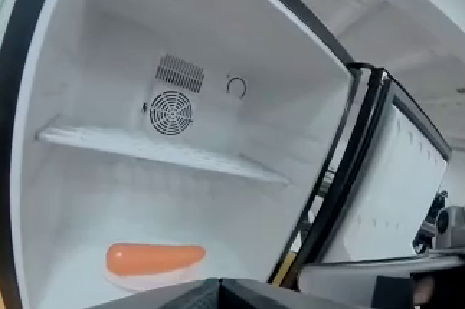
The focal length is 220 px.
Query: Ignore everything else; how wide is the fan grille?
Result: approx. 8.0 centimeters
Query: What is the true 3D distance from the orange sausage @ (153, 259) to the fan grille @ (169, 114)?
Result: approx. 25.1 centimeters
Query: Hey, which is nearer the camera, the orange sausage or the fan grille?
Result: the orange sausage
